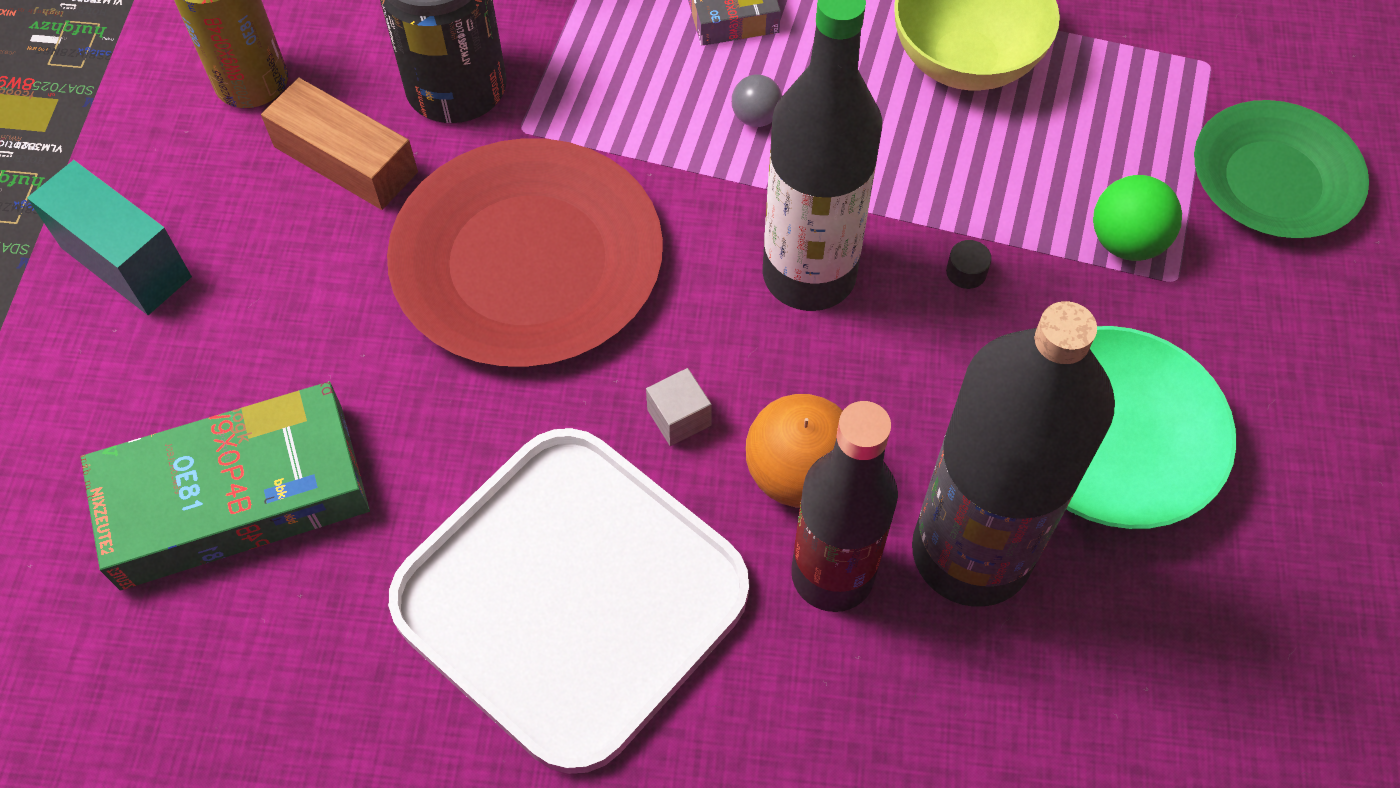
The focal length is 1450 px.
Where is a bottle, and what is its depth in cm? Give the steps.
Location: (1013, 457)
Edge pixels: (951, 418), (1077, 486)
Span in pixels = √((1077 − 951)² + (486 − 418)²) = 143 px
Real span ≈ 8.4 cm
Depth = focal length × real span / span in pixels = 1450 × 8.4 / 143 = 85.2 cm
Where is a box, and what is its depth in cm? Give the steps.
Location: (222, 486)
Edge pixels: (92, 525), (352, 447)
Span in pixels = √((352 − 92)² + (525 − 447)²) = 271 px
Real span ≈ 18.6 cm
Depth = focal length × real span / span in pixels = 1450 × 18.6 / 271 = 99.5 cm
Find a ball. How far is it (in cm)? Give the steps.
Location: (1137, 217)
Edge pixels: (1093, 218), (1181, 218)
Span in pixels = 1181 − 1093 = 88 px
Real span ≈ 6.6 cm
Depth = focal length × real span / span in pixels = 1450 × 6.6 / 88 = 108.8 cm
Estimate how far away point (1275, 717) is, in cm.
98.7
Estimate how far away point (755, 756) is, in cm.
97.5
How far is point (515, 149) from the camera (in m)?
1.198
